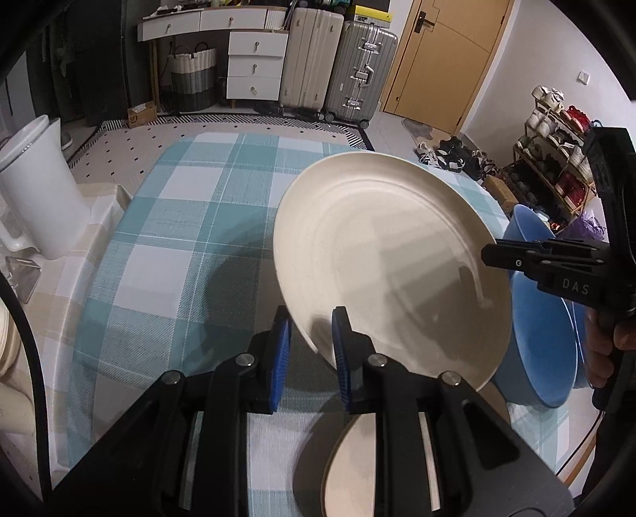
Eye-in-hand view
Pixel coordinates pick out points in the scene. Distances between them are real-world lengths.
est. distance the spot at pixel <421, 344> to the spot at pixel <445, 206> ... 14cm.
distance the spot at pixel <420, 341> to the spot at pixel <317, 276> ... 9cm.
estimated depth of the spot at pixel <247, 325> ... 23cm.
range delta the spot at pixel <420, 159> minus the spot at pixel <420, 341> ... 160cm.
